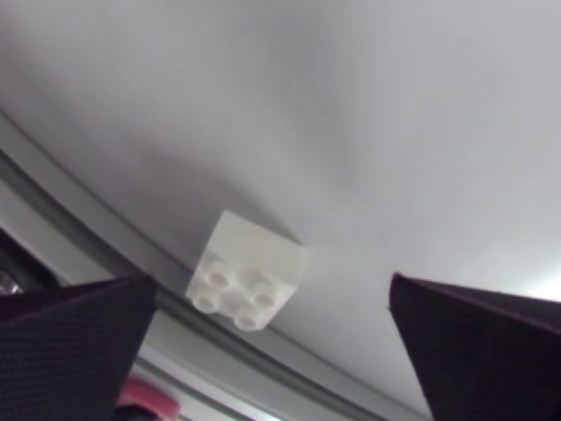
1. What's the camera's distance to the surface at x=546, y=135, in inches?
Approximately 3.6 inches.
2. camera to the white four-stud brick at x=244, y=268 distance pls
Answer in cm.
About 11.0 centimeters from the camera.
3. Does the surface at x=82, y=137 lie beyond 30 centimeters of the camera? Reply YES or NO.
NO.
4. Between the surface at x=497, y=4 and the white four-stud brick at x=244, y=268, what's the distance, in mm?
Roughly 98 millimeters in a straight line.
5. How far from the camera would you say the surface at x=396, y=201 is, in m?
That's 0.116 meters.
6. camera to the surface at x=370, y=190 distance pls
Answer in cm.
Maybe 11.5 centimeters.
